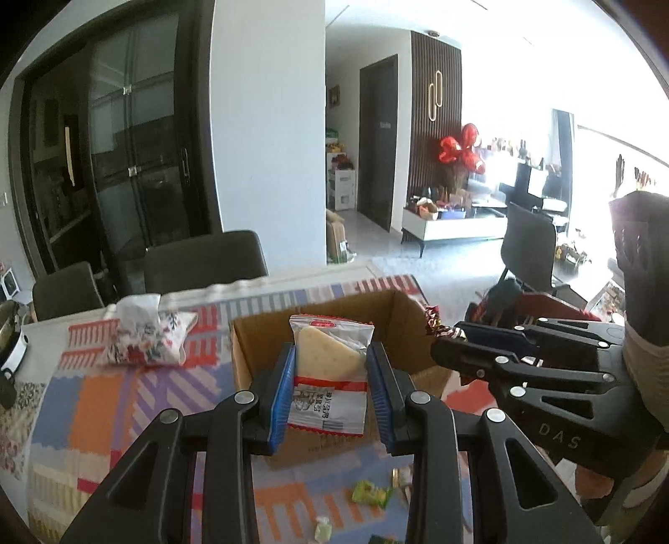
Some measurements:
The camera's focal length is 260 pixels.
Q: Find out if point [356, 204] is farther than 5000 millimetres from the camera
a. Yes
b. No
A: b.
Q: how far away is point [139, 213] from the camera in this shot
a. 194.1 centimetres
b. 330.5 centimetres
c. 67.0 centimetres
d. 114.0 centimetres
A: d.
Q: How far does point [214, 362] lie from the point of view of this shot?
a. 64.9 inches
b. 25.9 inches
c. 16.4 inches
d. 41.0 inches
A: c.
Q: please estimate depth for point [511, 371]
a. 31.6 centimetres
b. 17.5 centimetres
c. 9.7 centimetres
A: c.
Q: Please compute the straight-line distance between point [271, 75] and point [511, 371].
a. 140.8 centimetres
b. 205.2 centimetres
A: a.
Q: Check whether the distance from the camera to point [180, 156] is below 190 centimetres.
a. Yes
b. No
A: a.
